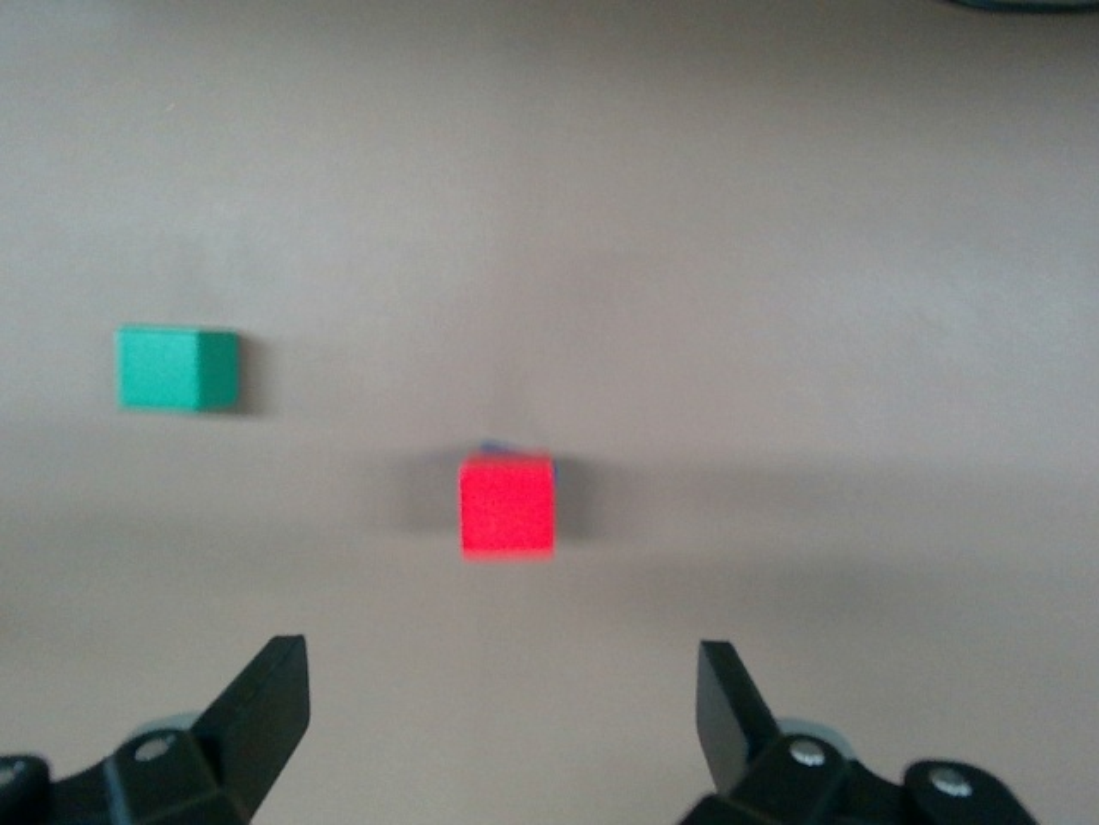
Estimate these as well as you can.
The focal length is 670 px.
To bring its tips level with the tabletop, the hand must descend 27.9 cm.
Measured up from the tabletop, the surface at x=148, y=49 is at 0.0 cm.
